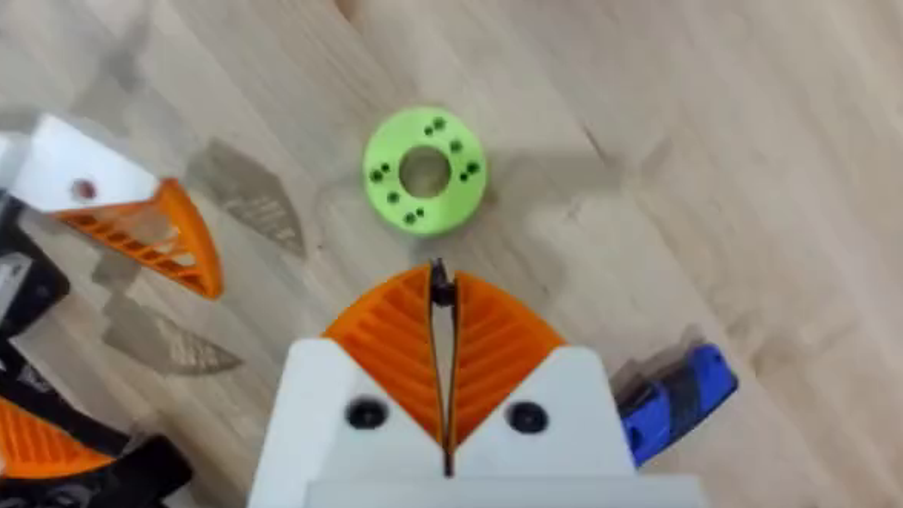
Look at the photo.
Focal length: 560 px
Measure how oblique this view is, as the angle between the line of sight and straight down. 11°
